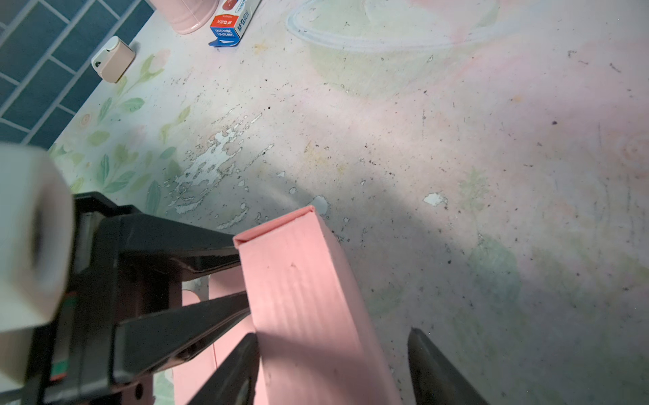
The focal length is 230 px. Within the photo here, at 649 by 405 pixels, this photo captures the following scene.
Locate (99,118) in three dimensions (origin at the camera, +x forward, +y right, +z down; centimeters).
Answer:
(37.1, -37.3, -14.2)

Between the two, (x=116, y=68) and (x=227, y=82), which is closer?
(x=227, y=82)

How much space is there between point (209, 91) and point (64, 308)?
11.54 inches

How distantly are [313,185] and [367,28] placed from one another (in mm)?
184

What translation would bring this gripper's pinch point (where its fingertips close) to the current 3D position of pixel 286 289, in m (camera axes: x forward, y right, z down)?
(0.001, -0.017, -0.020)

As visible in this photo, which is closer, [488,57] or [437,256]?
[437,256]

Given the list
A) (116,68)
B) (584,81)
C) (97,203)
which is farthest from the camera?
(116,68)

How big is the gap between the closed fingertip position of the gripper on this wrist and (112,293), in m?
0.093

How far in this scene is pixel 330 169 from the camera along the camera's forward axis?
22.5 centimetres

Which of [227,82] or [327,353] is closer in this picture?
[327,353]

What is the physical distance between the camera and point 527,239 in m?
0.164

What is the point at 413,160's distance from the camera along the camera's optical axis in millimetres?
204

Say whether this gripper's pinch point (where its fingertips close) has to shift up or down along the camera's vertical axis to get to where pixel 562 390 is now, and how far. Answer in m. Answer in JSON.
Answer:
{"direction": "down", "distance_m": 0.051}

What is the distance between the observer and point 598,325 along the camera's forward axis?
142 millimetres

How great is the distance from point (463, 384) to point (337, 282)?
1.91 inches

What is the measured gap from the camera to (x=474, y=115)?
0.199m

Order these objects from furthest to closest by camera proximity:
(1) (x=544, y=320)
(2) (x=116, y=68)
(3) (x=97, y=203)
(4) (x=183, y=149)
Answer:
(2) (x=116, y=68) > (4) (x=183, y=149) > (1) (x=544, y=320) > (3) (x=97, y=203)

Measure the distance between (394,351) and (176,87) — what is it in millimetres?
413

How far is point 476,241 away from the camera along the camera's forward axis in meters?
0.173

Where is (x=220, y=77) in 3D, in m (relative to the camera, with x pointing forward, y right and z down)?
(0.310, -0.148, -0.171)

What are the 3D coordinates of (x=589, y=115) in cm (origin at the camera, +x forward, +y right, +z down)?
(17.5, 19.8, -7.0)

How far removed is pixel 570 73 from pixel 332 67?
8.34 inches

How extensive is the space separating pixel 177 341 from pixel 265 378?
1.70 inches

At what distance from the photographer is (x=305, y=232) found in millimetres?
101

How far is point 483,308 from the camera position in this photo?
0.527 ft

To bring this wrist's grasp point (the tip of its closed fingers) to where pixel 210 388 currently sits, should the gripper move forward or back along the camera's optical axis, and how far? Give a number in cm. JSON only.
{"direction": "back", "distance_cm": 2.8}

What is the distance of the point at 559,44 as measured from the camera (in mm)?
195
